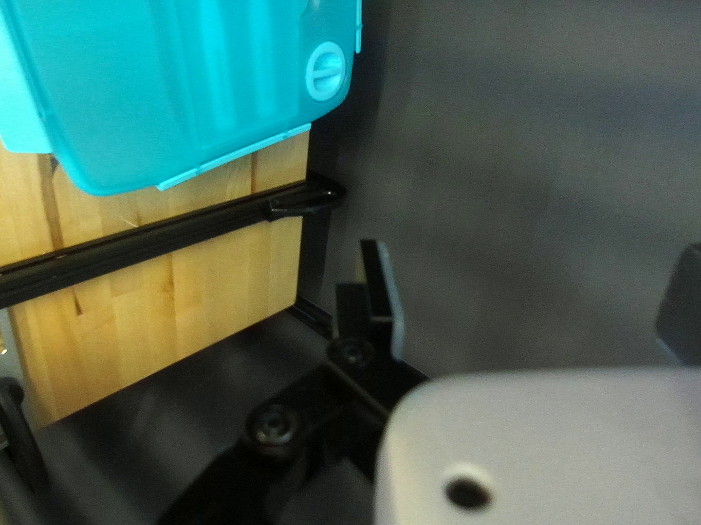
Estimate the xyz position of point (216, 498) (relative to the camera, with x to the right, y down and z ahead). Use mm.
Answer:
(-22, 39, 84)

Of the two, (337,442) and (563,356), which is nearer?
(337,442)

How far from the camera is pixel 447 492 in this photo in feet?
0.216

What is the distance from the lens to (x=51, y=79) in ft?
0.770

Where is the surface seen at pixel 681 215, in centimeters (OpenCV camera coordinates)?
(27.7, -4.0, 44.4)

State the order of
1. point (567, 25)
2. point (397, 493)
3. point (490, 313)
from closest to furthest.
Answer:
point (397, 493), point (567, 25), point (490, 313)

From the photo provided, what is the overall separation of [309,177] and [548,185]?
0.772 ft

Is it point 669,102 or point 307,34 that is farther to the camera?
point 669,102

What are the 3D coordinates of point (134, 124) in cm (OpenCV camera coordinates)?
(-12.0, -7.7, 27.6)

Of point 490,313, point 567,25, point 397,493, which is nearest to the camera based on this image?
point 397,493

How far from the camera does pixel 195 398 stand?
0.710 metres

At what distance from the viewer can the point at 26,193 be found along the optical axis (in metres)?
0.319

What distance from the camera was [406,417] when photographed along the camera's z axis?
0.075m

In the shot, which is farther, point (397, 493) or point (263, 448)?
point (263, 448)

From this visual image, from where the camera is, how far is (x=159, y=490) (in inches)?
24.05

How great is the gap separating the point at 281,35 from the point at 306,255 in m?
0.480

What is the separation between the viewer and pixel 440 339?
2.163 ft

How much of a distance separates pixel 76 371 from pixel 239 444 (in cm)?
37.6

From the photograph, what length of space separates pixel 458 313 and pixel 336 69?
13.91 inches

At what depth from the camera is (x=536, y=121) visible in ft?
1.633

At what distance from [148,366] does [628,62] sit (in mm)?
493

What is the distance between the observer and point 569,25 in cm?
45.5
